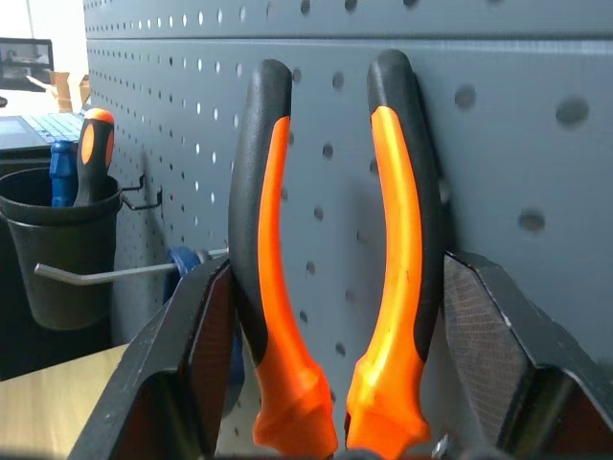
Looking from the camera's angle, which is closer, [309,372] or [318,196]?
[309,372]

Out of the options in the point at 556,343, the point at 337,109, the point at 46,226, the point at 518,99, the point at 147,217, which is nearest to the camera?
the point at 556,343

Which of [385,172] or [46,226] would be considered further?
[46,226]

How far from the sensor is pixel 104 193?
0.309 metres

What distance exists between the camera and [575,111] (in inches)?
3.05

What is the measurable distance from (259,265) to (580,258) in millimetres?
70

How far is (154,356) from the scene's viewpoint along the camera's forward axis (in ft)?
0.207

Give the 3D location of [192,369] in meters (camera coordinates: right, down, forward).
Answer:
(-0.018, 0.023, 0.063)

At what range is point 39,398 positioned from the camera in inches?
15.57

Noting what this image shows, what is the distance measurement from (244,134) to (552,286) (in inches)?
3.14

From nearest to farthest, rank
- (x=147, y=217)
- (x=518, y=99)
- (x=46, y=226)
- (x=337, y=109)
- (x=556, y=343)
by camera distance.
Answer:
(x=556, y=343) < (x=518, y=99) < (x=337, y=109) < (x=46, y=226) < (x=147, y=217)

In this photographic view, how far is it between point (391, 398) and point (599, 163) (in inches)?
2.54

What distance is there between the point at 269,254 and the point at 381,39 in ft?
0.248

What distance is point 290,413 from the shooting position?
8.3 centimetres

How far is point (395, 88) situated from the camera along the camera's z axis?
0.308 feet

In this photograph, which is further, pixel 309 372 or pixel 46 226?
pixel 46 226

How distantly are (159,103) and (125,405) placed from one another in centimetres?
26.6

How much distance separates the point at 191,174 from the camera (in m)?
0.248

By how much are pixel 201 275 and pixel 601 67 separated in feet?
0.297

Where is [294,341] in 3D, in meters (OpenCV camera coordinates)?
(-0.002, 0.025, 0.085)

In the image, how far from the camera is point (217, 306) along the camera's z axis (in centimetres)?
7.8

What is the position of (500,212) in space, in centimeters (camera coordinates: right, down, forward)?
(4.9, -0.4, 9.2)

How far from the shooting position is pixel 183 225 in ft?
0.894
